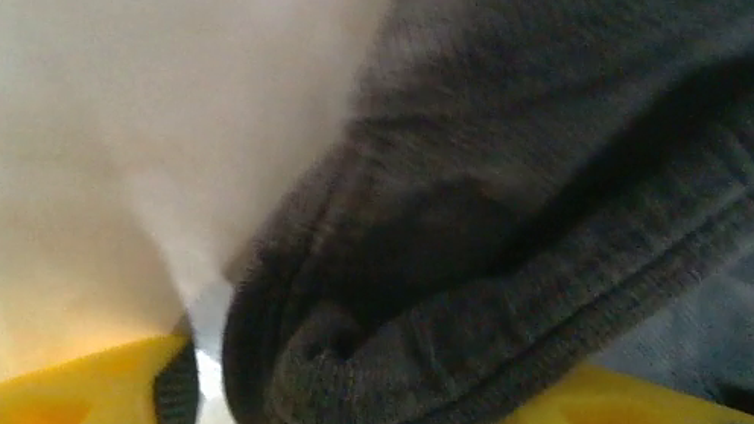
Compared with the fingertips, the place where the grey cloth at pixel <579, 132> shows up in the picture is higher.
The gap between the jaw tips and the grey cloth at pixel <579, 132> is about 0.051 meters.
